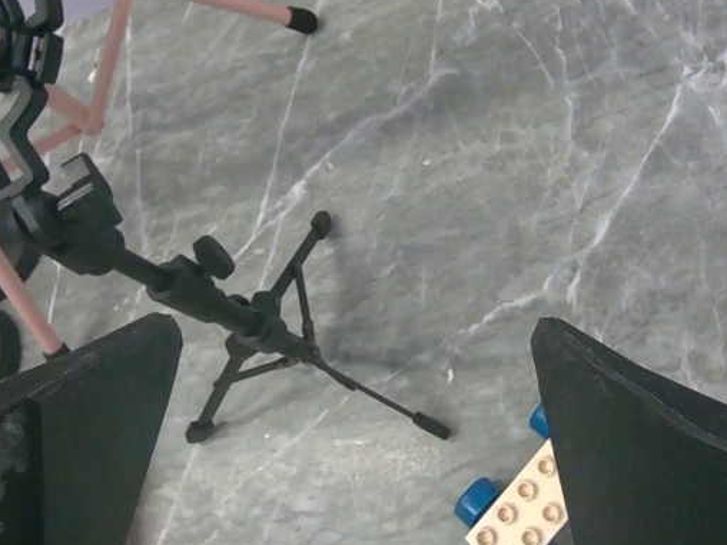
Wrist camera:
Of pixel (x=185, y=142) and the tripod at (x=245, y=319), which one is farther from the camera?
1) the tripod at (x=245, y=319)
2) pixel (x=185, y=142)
2
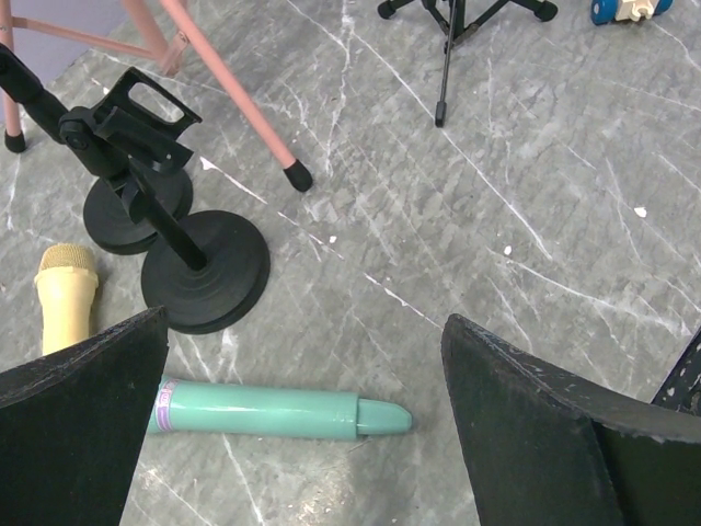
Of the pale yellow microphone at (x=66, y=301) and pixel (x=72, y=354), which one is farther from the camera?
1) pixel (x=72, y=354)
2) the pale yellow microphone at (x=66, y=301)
2
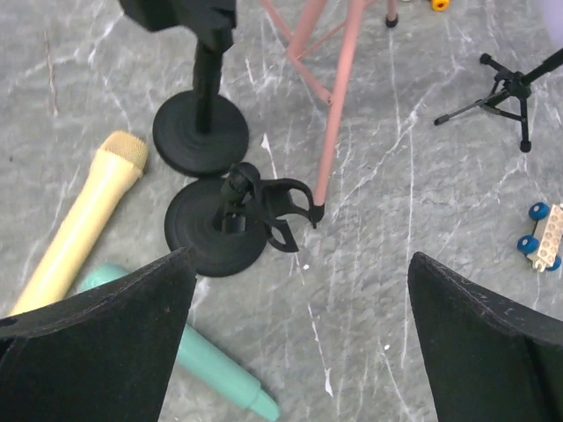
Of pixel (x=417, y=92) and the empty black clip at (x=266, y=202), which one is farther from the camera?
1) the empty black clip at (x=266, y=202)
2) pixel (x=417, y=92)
2
